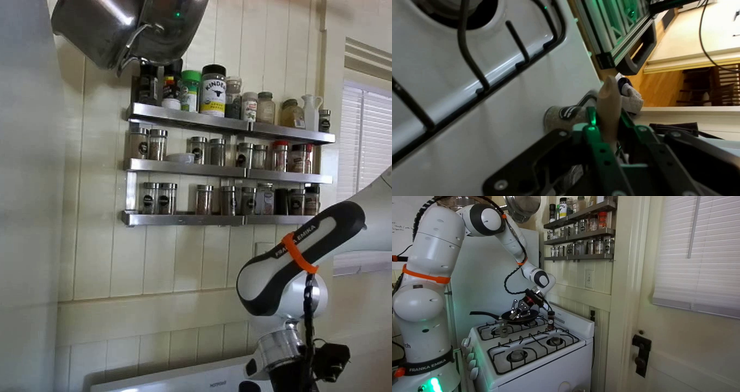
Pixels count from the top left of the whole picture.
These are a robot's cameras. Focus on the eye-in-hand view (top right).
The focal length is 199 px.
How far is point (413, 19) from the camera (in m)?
0.195
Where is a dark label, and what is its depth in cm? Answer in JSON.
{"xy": [564, 116], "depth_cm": 24.7}
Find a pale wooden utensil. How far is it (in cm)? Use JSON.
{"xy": [609, 100], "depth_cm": 14.4}
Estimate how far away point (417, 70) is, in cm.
19.6
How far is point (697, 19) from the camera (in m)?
2.750
